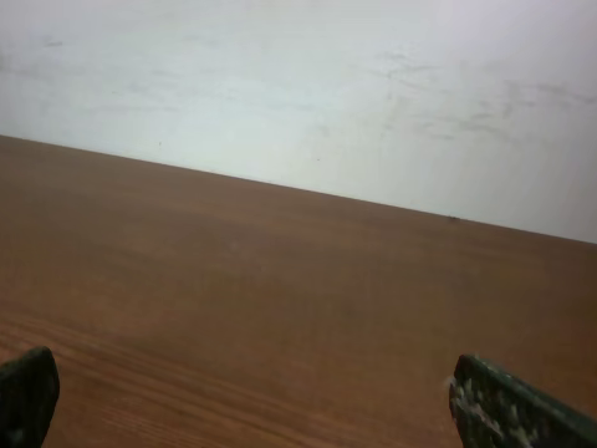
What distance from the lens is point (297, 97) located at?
22.93 inches

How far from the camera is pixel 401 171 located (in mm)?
604

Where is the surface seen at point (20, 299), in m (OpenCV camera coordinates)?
(-0.254, 0.069, 0.343)

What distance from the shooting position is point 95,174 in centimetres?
59.6

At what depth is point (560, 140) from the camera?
551 millimetres

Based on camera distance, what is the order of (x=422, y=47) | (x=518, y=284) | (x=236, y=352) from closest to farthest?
(x=236, y=352), (x=518, y=284), (x=422, y=47)

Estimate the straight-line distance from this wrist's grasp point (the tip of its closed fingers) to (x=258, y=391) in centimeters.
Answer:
22.4

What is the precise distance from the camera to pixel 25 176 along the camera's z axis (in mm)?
566

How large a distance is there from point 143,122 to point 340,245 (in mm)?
386

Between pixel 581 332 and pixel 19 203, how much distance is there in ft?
2.15

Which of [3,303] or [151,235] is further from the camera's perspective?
[151,235]

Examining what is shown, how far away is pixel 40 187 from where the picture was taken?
0.54 metres

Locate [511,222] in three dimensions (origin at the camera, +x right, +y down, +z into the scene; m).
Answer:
(0.303, -0.003, 0.609)

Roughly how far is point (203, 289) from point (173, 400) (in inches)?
5.08

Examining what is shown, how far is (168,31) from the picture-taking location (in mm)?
571

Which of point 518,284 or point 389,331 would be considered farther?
point 518,284

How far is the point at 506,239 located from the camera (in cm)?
57.5

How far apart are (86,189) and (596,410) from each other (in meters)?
0.60

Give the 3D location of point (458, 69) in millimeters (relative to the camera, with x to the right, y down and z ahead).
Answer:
(202, -197, 534)

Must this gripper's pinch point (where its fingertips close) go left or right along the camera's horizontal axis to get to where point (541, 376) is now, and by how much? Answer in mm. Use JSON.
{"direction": "right", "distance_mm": 212}

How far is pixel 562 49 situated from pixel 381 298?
1.223ft

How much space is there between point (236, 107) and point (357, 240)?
10.66 inches

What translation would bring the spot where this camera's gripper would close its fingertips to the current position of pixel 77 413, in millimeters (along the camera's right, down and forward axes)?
(-140, 94, 164)

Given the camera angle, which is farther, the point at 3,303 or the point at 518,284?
the point at 518,284

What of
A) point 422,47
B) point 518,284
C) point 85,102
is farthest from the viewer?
point 85,102

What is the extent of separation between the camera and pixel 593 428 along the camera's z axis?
6.6 centimetres

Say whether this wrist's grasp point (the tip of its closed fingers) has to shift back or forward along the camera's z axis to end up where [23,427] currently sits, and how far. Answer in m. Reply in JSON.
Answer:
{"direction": "back", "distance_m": 0.018}
